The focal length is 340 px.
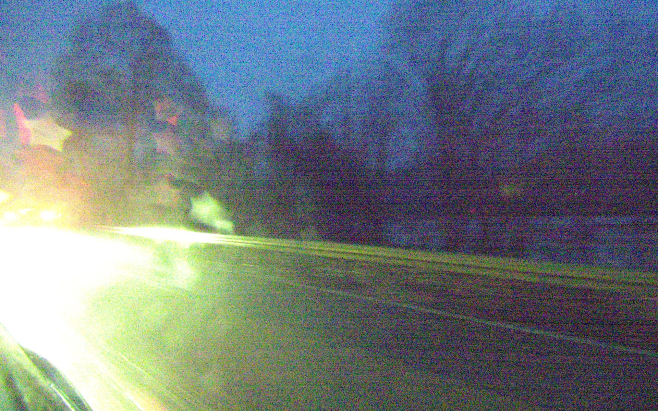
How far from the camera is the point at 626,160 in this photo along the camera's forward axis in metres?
21.2

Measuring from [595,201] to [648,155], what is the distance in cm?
458

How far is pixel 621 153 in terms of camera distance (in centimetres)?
2105

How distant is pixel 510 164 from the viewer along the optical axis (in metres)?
24.9

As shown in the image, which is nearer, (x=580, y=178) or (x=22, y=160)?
(x=580, y=178)

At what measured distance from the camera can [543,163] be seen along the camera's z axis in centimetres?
2487

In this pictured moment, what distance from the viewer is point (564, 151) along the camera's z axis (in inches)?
957

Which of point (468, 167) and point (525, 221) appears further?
point (468, 167)

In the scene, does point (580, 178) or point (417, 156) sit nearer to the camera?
point (580, 178)

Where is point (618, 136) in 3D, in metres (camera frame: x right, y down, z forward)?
(18.43, -4.14, 21.41)

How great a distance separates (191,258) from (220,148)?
60776 mm

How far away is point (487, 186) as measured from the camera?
3501cm

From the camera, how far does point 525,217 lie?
25.0m

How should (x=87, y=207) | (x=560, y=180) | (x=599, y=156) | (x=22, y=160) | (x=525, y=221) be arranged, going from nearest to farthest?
(x=599, y=156) < (x=560, y=180) < (x=525, y=221) < (x=87, y=207) < (x=22, y=160)

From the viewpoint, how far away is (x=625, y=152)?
20800 millimetres

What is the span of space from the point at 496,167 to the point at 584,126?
236 inches

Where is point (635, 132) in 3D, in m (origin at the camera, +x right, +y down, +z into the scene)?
(20.22, -4.57, 22.19)

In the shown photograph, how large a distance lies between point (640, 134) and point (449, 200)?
13.7 metres

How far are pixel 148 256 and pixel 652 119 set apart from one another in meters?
29.7

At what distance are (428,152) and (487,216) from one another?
701cm

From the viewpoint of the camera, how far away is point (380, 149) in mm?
36955

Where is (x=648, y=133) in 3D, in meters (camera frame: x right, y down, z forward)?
(20.95, -4.45, 22.05)

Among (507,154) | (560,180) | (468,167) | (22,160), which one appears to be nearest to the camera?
(560,180)
